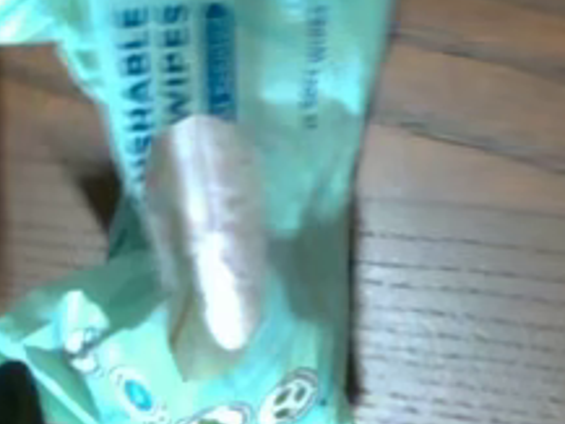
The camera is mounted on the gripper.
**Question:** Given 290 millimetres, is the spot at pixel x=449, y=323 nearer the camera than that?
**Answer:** Yes.

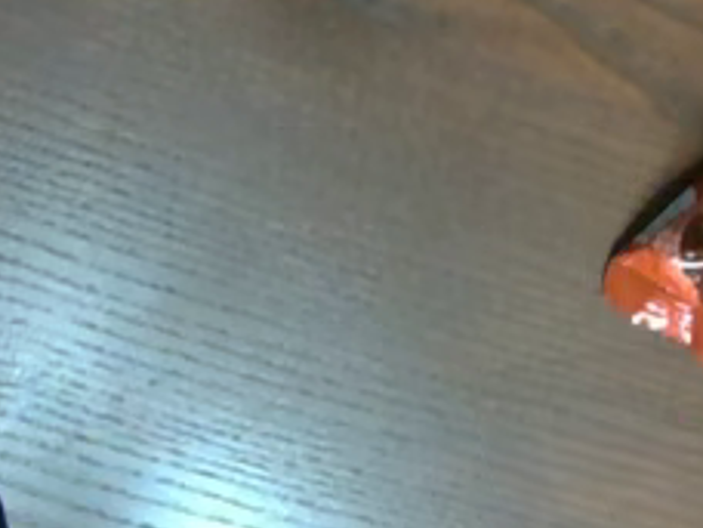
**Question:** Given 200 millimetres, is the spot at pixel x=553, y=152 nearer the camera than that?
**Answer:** No.

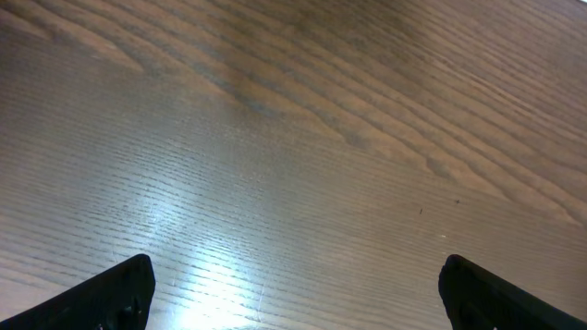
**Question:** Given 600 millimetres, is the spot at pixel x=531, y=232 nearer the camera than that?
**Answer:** Yes.

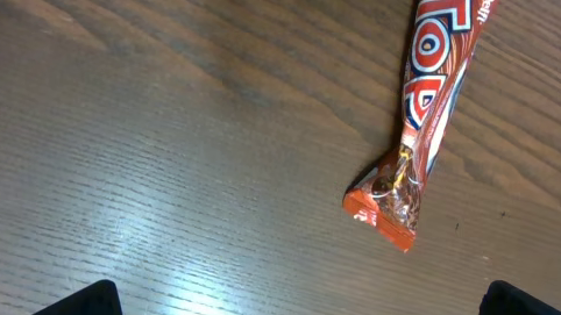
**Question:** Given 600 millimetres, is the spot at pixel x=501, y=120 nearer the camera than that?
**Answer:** Yes.

